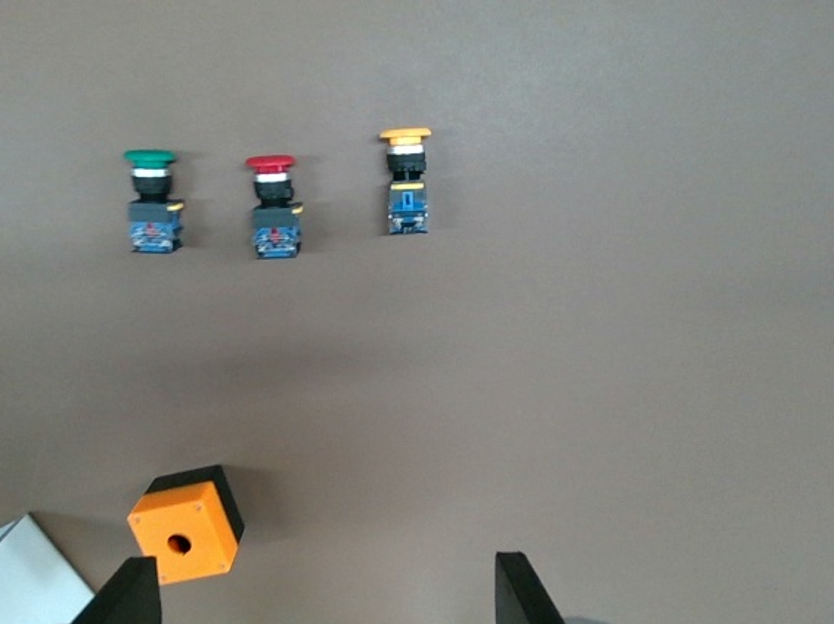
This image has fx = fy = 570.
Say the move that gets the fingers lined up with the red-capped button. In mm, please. left 62 mm / up 174 mm
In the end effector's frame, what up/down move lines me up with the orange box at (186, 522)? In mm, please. down 126 mm
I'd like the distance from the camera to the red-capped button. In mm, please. about 432 mm
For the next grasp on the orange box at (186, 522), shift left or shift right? left
